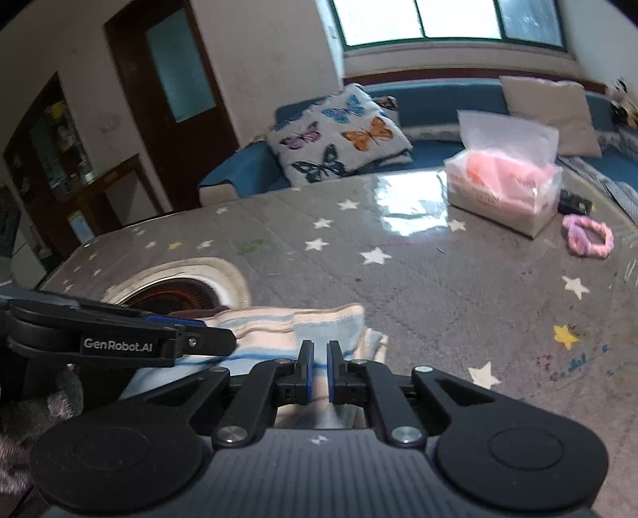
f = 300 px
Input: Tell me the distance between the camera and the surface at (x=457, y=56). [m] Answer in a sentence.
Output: That's 1.55 metres.
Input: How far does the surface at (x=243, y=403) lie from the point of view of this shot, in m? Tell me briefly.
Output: About 0.07 metres.
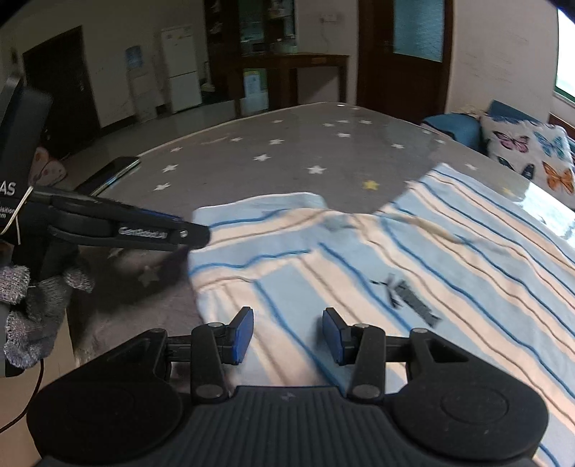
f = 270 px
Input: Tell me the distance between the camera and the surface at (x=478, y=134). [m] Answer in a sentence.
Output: That's 1.07 metres.
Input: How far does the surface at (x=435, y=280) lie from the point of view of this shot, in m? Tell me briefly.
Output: About 0.19 metres.
